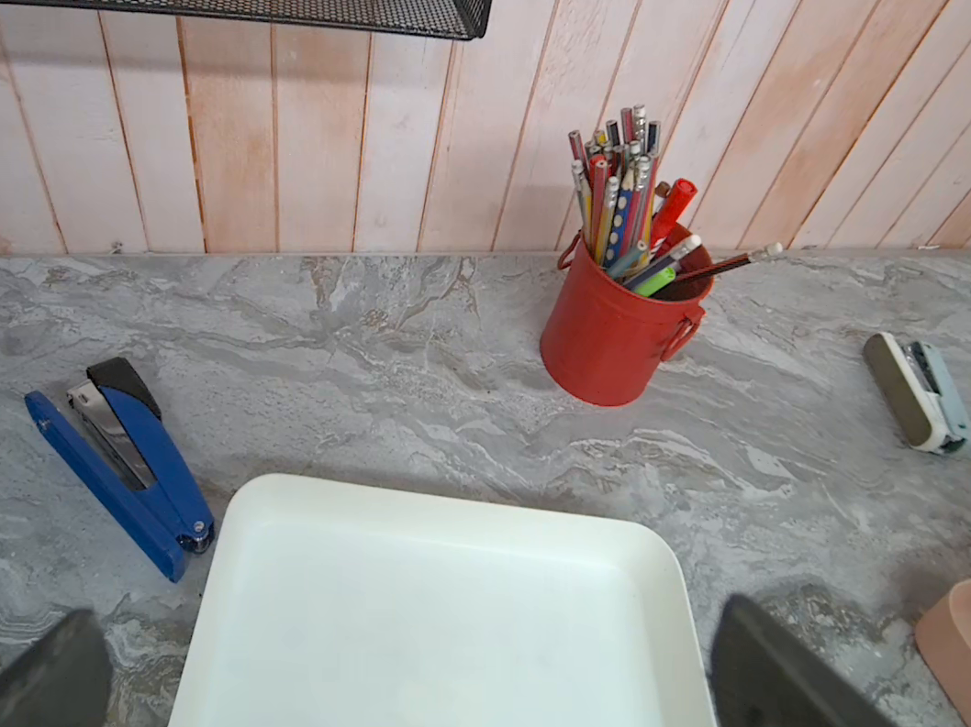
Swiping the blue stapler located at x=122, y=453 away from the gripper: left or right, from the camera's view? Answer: left
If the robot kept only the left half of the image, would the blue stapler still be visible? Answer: yes
